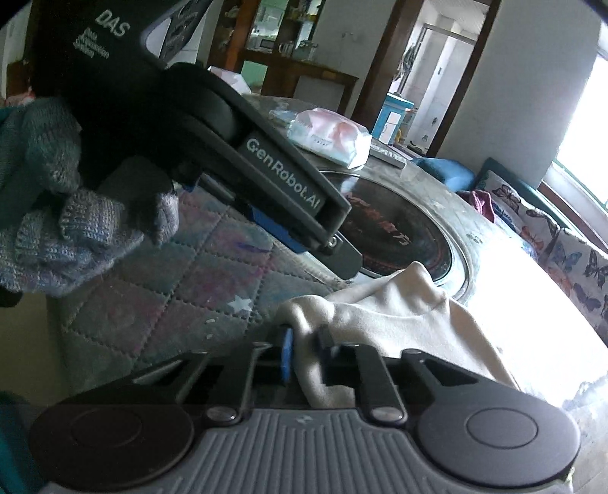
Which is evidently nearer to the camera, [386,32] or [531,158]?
[531,158]

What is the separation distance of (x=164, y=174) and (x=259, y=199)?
5.4cm

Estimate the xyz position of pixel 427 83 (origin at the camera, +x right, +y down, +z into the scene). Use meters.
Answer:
(1.835, -2.662, 3.299)

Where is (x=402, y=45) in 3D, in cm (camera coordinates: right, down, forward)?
(86.7, -190.6, 181.7)

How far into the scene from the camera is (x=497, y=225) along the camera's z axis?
4.248 ft

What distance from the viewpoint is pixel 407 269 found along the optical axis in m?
0.234

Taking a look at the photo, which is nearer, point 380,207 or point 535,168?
point 380,207

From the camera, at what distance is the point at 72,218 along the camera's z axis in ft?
0.282

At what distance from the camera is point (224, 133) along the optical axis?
3.28 inches

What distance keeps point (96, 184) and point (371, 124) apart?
2708 mm

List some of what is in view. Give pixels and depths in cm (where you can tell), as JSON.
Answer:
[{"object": "hotplate", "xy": [398, 235], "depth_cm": 33.8}, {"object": "knitted glove", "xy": [57, 212]}]

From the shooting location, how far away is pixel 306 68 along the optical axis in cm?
196.0

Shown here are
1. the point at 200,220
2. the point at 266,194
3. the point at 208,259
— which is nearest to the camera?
the point at 266,194

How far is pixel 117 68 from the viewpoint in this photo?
0.067 metres

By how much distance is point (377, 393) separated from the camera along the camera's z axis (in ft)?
0.210

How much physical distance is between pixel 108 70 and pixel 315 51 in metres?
2.996

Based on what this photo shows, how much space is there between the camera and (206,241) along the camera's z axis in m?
0.229

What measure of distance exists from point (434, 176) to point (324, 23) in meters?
2.217
